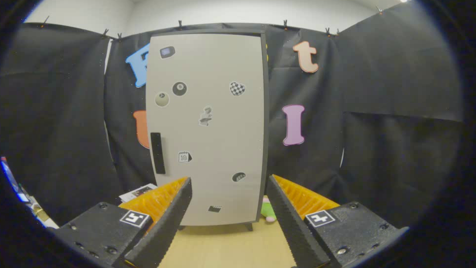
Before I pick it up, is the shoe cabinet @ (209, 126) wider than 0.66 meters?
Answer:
no
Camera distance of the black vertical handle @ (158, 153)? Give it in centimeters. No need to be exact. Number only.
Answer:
47
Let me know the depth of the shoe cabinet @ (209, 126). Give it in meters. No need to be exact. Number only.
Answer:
0.49
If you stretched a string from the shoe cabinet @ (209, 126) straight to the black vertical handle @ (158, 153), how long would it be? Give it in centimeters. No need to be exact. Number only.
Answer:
19
